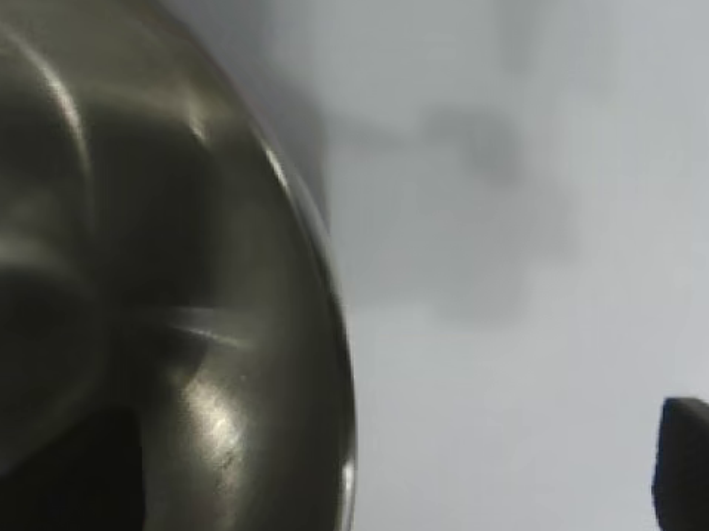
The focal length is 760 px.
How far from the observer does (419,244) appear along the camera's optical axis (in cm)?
22.6

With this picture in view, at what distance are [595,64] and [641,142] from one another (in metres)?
0.026

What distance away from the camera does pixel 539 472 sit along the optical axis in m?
0.226

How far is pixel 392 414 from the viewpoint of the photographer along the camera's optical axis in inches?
9.15

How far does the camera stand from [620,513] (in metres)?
0.222

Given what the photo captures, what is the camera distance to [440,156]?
22.2 centimetres

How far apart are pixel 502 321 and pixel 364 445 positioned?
0.057m

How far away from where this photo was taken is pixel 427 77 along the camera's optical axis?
22.0cm

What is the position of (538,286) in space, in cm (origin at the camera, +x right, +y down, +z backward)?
(5.4, 0.6, -22.3)

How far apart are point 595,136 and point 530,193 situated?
0.024 metres

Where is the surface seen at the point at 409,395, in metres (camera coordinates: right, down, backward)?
(0.017, 0.040, -0.231)

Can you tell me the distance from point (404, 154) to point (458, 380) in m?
0.070

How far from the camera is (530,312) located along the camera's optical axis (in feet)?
0.733

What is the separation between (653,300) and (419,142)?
3.22 inches

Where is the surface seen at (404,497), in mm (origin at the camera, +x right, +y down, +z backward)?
(16, 72, -234)

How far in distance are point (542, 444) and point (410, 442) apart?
3.9 centimetres

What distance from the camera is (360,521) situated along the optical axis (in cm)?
23.6

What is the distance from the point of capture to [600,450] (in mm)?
222
